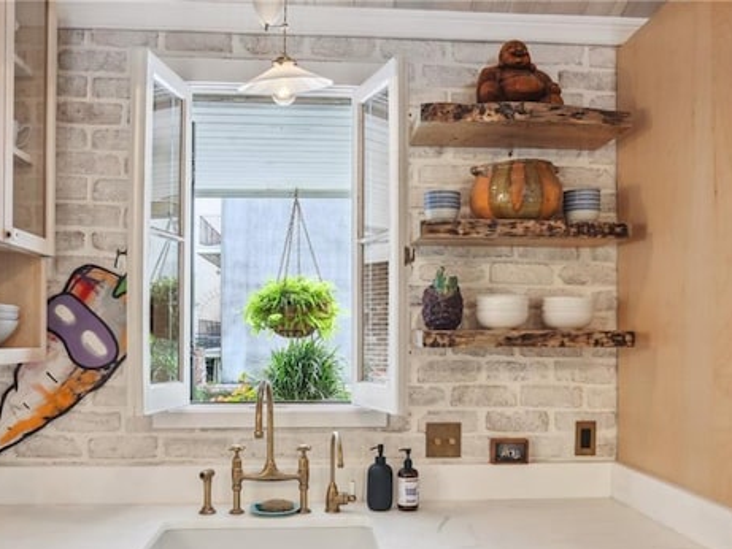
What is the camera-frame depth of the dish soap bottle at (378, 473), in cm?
200.6
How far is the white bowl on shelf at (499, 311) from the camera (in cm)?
202.5
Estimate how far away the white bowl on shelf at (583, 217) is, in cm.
200.6
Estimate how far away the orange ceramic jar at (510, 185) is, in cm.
199.8
